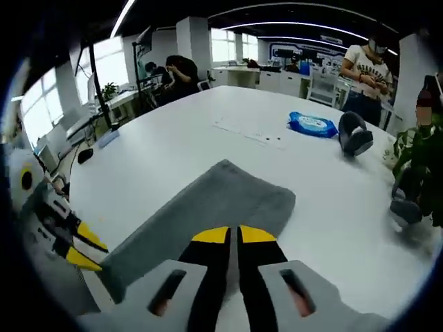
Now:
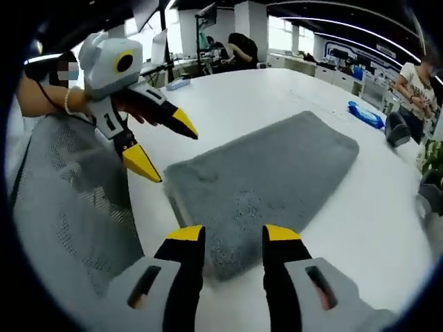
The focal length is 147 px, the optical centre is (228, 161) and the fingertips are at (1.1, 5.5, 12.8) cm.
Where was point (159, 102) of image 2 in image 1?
[64, 216]
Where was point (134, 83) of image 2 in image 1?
[46, 190]
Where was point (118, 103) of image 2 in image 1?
[42, 216]
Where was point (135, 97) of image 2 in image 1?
[48, 209]
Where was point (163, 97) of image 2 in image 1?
[67, 210]
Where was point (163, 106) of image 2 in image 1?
[69, 218]
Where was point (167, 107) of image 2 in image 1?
[72, 219]
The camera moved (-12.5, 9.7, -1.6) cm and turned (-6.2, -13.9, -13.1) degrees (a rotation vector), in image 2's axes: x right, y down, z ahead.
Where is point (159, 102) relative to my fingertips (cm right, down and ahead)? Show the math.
Same point in image 1: (64, 216)
Lens distortion: too large to triangulate
Depth ≈ 17.0 cm
Right of the camera ≈ -9.3 cm
Down from the camera ≈ -7.9 cm
Offset = (right, down, depth) - fingertips = (-9.3, -7.9, 17.0) - (1.1, 5.5, 12.8) = (-10.4, -13.4, 4.2) cm
If I closed now, would that point be between the fingertips? no
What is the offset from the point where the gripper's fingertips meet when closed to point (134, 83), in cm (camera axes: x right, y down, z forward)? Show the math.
Same point in image 1: (46, 190)
Lens distortion: too large to triangulate
Depth ≈ 15.0 cm
Right of the camera ≈ -13.0 cm
Down from the camera ≈ -10.8 cm
Offset = (right, down, depth) - fingertips = (-13.0, -10.8, 15.0) - (1.1, 5.5, 12.8) = (-14.1, -16.3, 2.2) cm
If I closed now, would that point be between the fingertips? no
